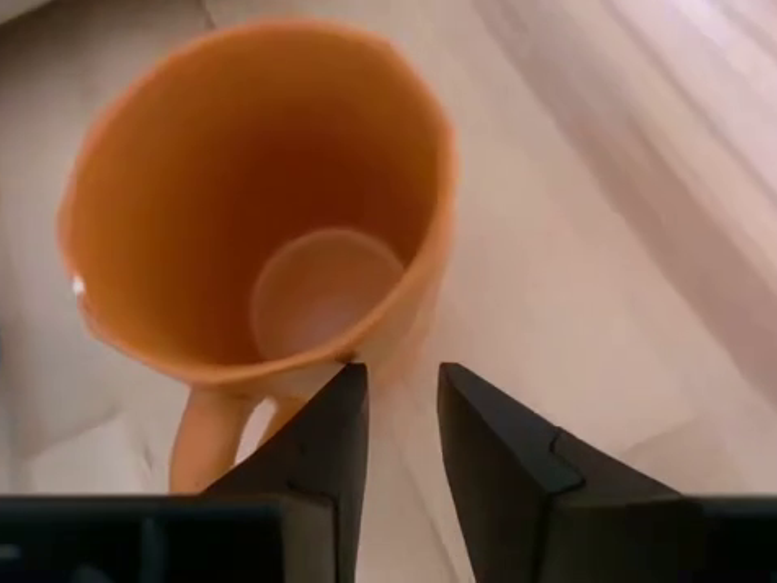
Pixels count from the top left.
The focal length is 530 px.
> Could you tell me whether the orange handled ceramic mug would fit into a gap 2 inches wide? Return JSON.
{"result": false}
